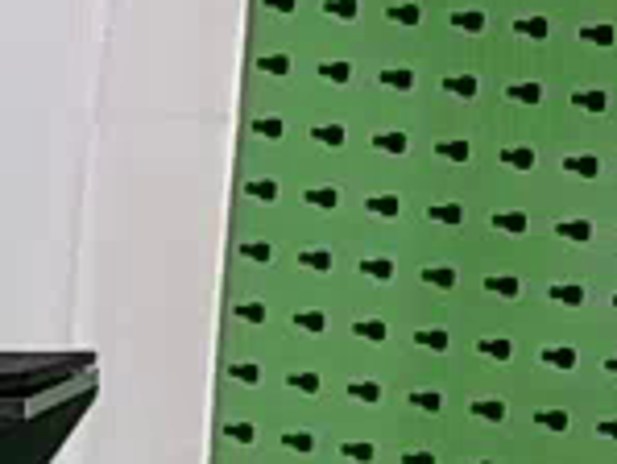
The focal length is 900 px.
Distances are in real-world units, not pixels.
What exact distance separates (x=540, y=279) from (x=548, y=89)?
14.6cm

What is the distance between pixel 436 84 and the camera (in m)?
0.677

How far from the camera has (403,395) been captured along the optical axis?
71.5cm

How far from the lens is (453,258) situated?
69.0 centimetres

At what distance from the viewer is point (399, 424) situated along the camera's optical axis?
2.360ft

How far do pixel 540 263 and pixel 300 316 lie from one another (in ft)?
0.643

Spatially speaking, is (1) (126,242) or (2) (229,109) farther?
(2) (229,109)

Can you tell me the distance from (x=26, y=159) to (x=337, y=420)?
1.139ft

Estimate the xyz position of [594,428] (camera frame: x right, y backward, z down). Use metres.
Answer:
(0.219, -0.673, 0.152)

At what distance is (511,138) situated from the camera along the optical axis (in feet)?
2.181

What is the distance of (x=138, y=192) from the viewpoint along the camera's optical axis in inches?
23.56

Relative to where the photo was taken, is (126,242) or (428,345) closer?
(126,242)

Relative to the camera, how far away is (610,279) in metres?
0.655

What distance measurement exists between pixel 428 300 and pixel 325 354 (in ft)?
0.310

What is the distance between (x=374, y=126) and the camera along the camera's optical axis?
27.41 inches

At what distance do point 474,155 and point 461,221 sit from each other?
52 mm

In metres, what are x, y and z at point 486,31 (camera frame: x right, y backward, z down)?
(0.135, -0.661, -0.152)

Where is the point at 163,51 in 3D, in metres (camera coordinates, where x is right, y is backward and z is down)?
(-0.092, -0.603, -0.118)

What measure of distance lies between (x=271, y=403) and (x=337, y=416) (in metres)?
0.055

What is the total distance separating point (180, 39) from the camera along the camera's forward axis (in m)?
0.623
